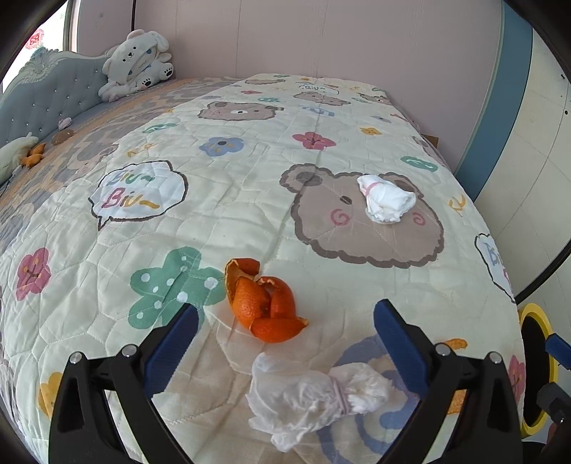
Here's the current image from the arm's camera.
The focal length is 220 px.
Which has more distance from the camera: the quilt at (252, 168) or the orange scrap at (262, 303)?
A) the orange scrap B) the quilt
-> B) the quilt
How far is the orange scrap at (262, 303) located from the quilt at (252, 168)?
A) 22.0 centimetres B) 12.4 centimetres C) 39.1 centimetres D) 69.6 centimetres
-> A) 22.0 centimetres
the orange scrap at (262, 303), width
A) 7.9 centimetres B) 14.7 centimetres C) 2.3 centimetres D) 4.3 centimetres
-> D) 4.3 centimetres
